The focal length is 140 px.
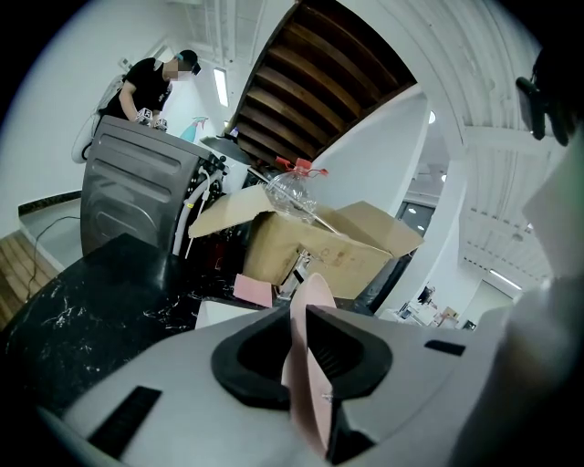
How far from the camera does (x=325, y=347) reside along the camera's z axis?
75 millimetres

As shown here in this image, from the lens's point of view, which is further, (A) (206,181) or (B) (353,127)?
(B) (353,127)

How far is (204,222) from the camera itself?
1.193 feet

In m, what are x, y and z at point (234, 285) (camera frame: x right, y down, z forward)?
(-0.159, 0.132, 0.337)

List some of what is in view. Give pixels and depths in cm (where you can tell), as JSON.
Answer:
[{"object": "open cardboard box", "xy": [319, 242], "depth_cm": 41.6}, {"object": "red cap", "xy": [302, 164], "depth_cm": 52.2}, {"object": "grey metal appliance", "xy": [138, 192]}]

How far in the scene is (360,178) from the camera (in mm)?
1127

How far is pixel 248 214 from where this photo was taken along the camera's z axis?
346mm

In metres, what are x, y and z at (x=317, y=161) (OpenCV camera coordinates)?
(0.360, -1.171, 1.998)

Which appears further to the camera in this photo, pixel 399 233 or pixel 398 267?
pixel 398 267

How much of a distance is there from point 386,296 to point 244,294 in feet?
5.374

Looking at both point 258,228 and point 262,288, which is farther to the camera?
point 258,228

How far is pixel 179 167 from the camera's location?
33.0 cm

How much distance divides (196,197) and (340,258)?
541 millimetres

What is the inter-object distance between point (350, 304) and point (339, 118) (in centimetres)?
191.5

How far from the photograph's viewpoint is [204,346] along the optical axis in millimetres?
47

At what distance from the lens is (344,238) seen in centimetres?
43.7

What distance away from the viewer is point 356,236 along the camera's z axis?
75.5 centimetres

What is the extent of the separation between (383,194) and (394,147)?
1.570 feet
